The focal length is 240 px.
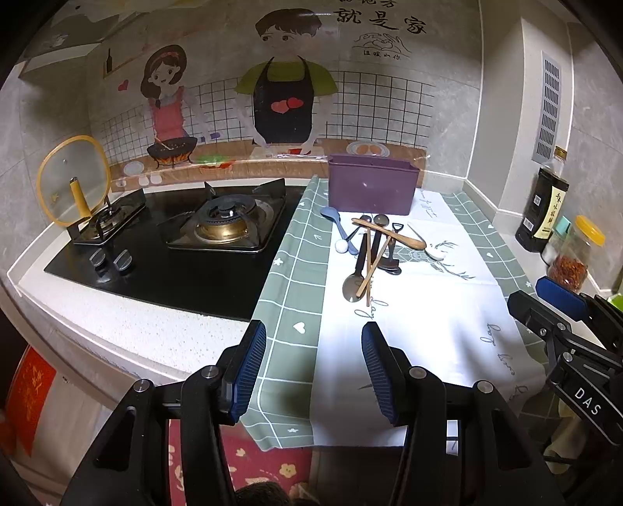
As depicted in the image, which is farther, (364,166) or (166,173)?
(166,173)

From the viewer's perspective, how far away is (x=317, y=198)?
0.531m

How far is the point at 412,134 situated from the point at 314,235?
42.1 cm

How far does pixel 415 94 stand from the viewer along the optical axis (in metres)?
0.467

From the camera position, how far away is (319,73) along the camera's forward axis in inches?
18.39

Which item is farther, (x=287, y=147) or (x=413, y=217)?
(x=287, y=147)

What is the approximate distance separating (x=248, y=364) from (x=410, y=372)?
0.196ft

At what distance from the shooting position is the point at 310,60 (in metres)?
0.444

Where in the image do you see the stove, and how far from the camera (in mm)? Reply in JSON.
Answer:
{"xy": [226, 221], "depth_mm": 402}

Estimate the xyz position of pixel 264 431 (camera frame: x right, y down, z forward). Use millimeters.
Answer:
(-60, 212, 245)

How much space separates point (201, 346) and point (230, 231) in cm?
22.7

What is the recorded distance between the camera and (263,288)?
12.00 inches

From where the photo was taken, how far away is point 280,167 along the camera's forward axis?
64.0 cm

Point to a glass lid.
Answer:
[73,178]

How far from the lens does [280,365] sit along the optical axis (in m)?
0.231

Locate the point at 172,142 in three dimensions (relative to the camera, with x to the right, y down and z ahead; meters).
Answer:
(-0.456, -0.392, 0.608)

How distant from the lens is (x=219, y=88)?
0.501 metres

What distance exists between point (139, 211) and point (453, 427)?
79.0cm

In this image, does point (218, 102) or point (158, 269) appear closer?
point (158, 269)
